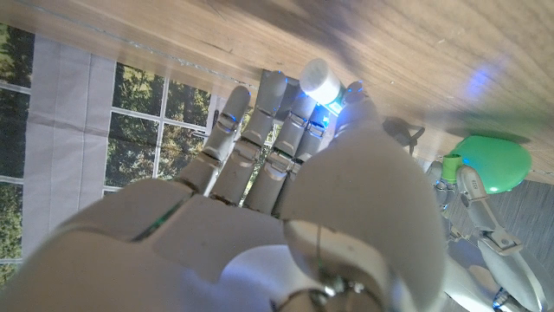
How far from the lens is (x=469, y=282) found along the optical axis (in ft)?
0.68

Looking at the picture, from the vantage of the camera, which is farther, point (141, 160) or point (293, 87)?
point (141, 160)

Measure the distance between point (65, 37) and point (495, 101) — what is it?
0.66 meters

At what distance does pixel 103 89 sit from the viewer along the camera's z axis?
19.09 inches

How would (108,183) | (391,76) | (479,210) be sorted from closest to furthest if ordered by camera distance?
(391,76), (479,210), (108,183)

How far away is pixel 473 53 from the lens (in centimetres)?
11.6

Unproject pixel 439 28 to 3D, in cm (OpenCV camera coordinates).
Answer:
(8.6, -6.7, 10.5)

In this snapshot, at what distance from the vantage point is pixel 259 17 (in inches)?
5.50

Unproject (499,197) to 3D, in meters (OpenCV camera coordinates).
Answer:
(1.550, 0.224, 1.368)

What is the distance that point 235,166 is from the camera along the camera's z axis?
0.368ft

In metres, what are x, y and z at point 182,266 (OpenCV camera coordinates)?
(-0.026, 0.026, 0.052)

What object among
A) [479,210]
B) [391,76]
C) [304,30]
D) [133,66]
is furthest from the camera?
[133,66]

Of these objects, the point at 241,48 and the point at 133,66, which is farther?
the point at 133,66

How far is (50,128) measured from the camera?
0.47m

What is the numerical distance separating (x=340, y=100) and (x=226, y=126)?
0.07m

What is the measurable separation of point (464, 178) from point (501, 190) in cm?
10.3

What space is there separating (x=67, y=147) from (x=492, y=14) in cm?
73.9

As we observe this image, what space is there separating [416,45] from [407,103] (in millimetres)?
117

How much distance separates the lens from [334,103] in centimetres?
12.2

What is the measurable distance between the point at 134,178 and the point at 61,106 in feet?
0.71

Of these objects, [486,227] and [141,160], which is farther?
[141,160]

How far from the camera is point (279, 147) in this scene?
0.411 ft

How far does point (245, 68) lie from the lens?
26.0cm
